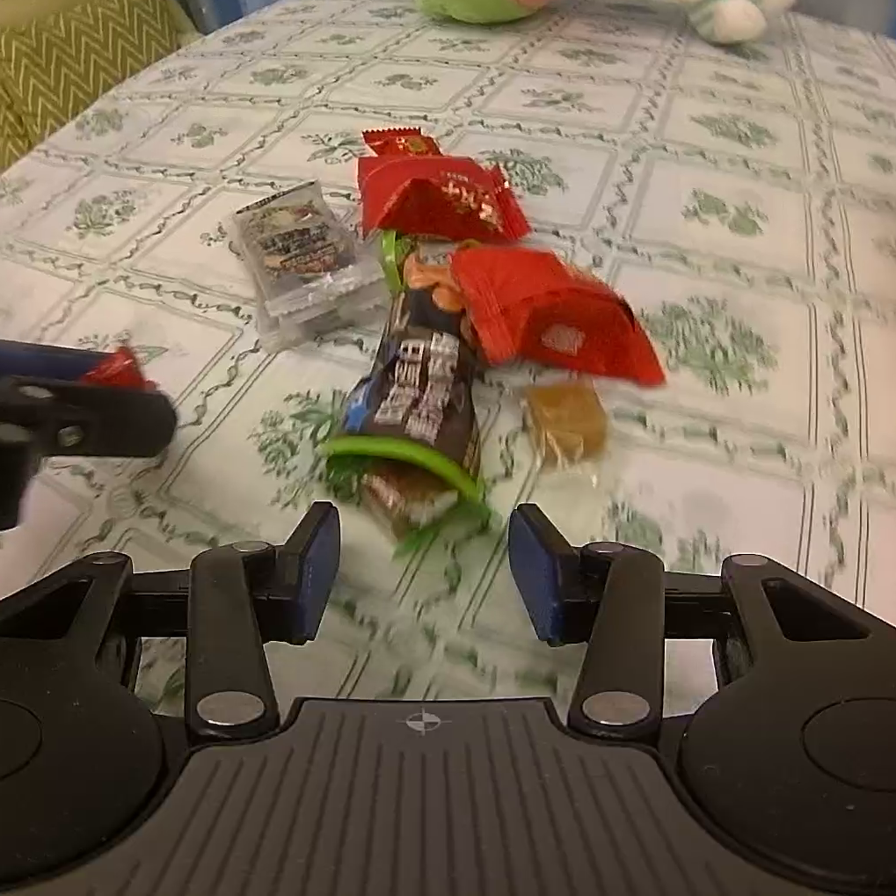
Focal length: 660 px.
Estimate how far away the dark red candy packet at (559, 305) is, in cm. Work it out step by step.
Actual span ≈ 3.2 cm
Endpoints: (551, 365), (565, 264)
Span in pixels = √((565 − 551)² + (365 − 264)²) = 102 px
Depth = focal length × actual span / span in pixels = 660 × 3.2 / 102 = 20.7 cm
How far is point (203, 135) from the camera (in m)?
0.37
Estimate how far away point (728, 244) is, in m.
0.25
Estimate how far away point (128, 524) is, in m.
0.18
